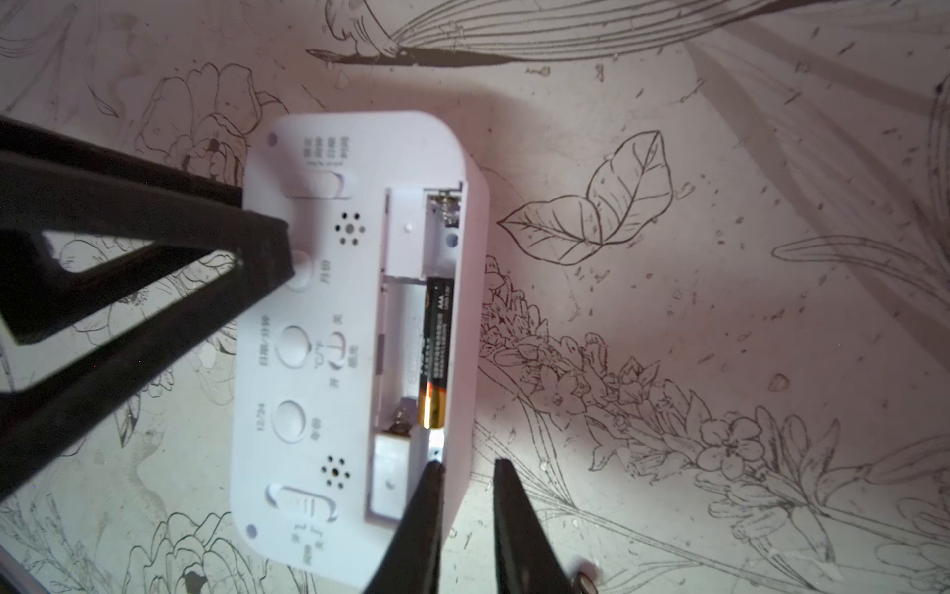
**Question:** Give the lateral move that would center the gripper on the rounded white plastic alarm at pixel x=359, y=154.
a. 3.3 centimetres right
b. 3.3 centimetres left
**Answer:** b

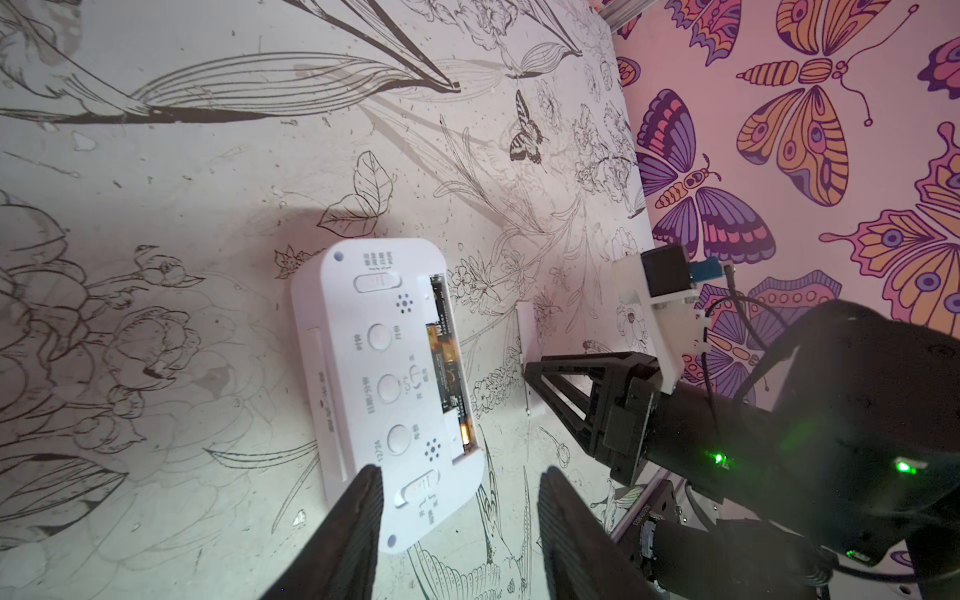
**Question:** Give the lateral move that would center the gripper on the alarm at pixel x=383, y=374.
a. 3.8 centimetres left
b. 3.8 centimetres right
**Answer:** a

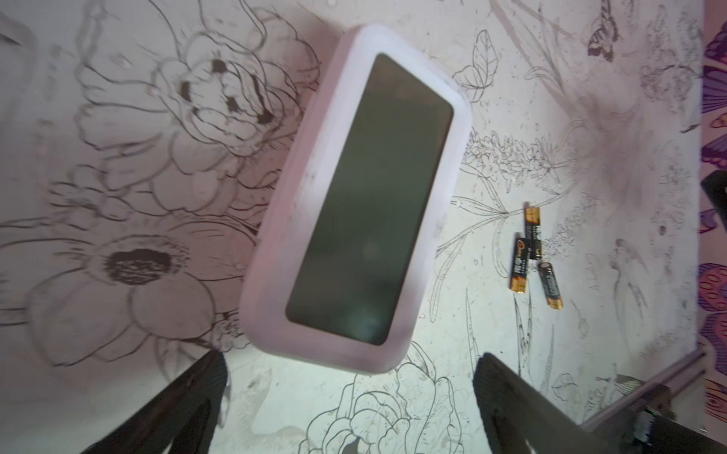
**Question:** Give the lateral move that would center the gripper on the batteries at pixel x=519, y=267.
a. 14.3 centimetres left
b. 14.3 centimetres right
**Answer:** b

